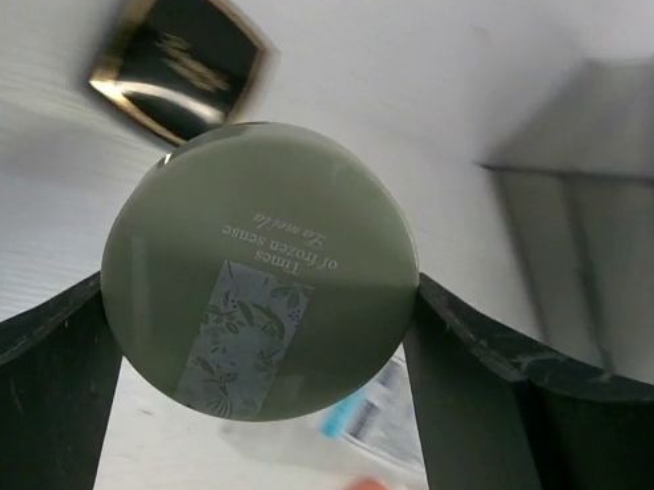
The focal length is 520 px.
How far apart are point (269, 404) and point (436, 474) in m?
0.042

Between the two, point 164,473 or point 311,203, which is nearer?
point 311,203

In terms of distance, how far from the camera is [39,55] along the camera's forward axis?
20.1 centimetres

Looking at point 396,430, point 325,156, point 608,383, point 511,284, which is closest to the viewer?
point 608,383

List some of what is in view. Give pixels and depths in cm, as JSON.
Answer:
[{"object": "black gold-rimmed compact", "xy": [178, 51], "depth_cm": 22.0}, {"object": "round olive-green case", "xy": [261, 271], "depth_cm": 12.0}]

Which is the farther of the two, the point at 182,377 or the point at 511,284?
the point at 511,284

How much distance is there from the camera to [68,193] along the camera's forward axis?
8.55 inches

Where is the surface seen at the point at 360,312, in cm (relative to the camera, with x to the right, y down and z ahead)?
(0.8, 1.6, 12.7)

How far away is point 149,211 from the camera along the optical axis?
11.2cm

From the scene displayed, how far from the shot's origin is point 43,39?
201 millimetres

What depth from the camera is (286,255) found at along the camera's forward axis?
4.71 inches

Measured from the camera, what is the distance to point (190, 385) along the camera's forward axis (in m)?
0.126

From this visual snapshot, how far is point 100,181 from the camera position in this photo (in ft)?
0.740

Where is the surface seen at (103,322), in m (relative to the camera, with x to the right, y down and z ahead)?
(-0.052, 0.018, 0.119)

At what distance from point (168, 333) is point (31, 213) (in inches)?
5.04

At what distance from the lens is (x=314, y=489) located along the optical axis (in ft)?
1.130

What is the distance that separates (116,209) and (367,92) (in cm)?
17.2

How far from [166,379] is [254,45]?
0.174 m
